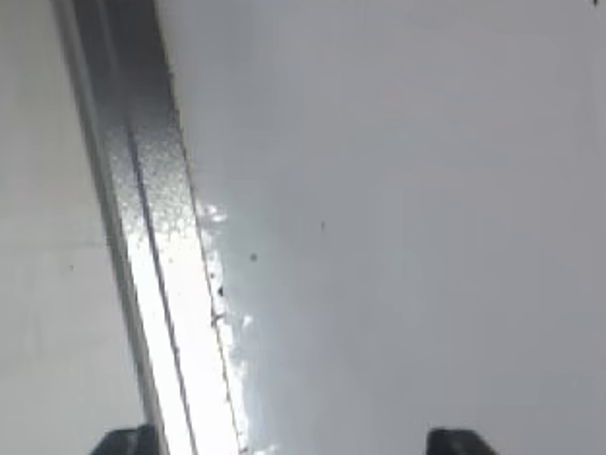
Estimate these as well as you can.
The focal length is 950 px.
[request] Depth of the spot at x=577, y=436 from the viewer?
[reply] 10.6 in
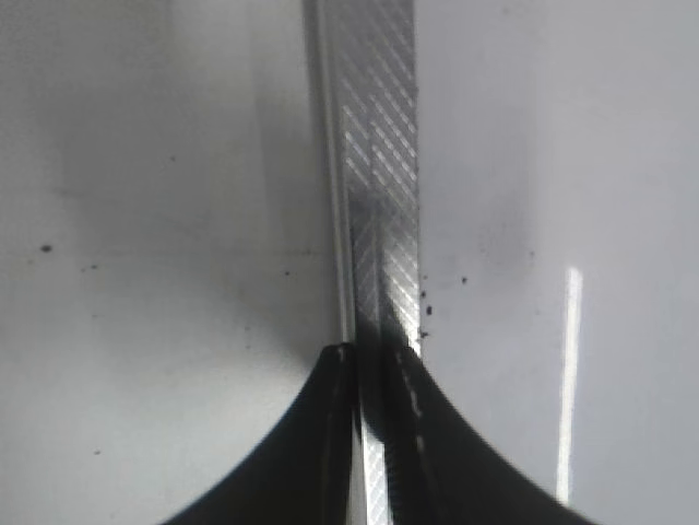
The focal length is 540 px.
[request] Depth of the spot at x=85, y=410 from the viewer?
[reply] 4.6 in
